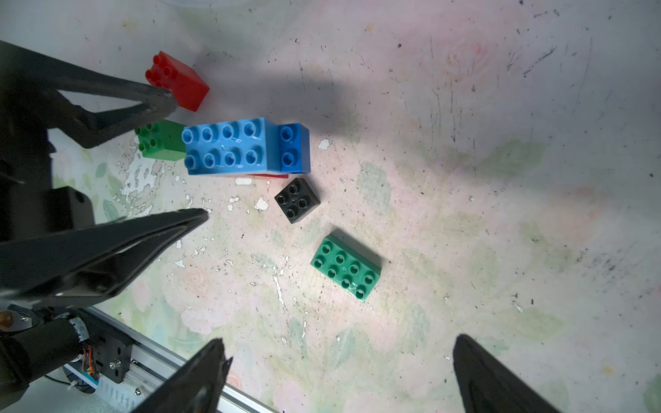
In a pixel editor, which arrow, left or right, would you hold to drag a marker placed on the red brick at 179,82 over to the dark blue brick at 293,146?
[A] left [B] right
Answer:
B
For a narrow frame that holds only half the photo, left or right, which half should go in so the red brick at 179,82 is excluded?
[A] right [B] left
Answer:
A
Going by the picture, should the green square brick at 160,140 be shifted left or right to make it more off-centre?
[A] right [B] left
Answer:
B
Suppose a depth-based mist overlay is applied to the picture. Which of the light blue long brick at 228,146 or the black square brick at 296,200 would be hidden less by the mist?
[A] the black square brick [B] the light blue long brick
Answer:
B
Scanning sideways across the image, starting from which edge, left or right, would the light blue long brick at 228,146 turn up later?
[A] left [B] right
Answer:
B
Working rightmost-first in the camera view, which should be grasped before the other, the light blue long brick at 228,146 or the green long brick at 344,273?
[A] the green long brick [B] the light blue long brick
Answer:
A
